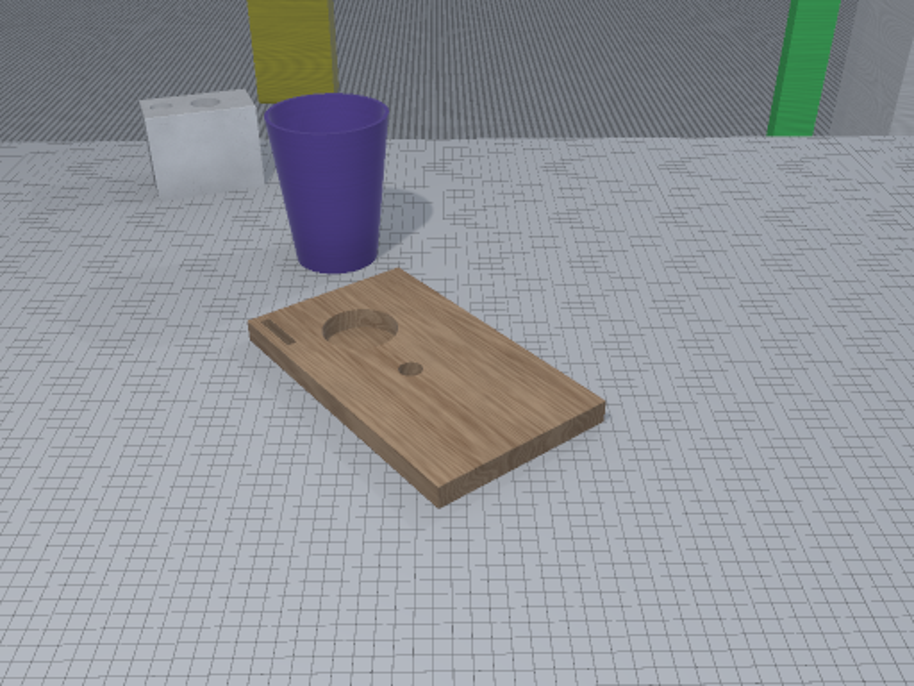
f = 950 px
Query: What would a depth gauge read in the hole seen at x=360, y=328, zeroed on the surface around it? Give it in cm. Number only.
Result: 1.4
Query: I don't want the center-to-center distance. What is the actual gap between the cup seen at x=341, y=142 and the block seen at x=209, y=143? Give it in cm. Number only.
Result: 11.3
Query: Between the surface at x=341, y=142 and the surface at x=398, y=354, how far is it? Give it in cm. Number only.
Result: 15.6
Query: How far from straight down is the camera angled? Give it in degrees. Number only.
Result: 57
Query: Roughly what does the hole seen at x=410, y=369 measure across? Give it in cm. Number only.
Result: 1.5
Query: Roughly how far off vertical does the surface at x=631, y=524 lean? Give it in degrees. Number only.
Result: 90
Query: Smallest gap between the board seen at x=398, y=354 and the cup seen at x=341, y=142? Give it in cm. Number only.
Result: 3.5
